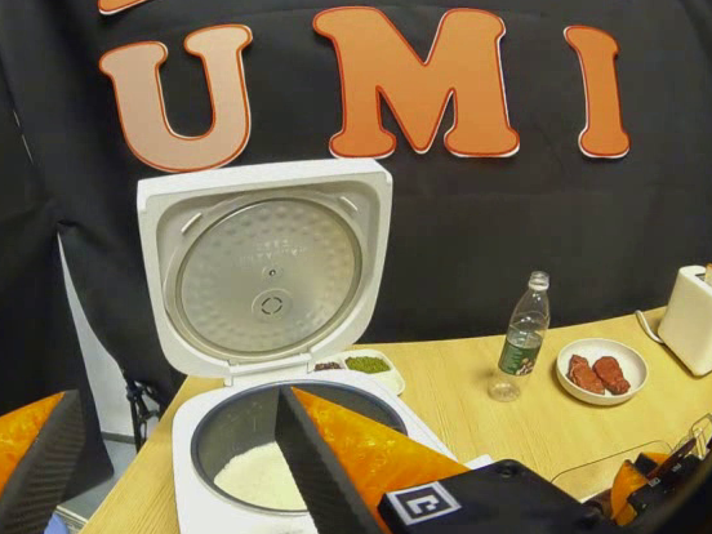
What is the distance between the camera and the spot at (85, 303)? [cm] It's 90.1 centimeters away.
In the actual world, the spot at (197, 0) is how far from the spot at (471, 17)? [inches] Looks like 20.9 inches.
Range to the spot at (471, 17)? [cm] 62.0 centimeters.
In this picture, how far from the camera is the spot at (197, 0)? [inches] Approximately 23.7 inches.
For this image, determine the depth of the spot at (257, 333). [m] Roughly 0.433 meters.
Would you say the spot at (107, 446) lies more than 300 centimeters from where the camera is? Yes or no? No
